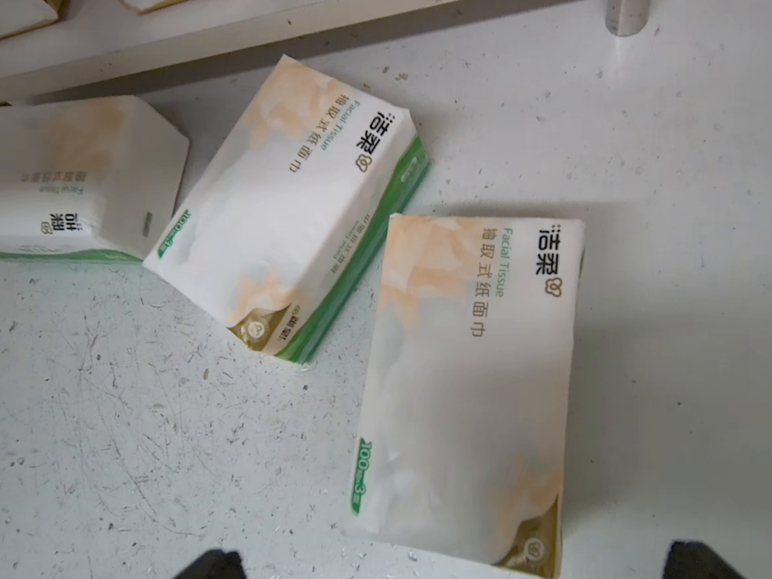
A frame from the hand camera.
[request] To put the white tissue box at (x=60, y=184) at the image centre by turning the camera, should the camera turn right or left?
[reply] Left
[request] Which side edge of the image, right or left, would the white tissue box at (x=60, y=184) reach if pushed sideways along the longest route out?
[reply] Right
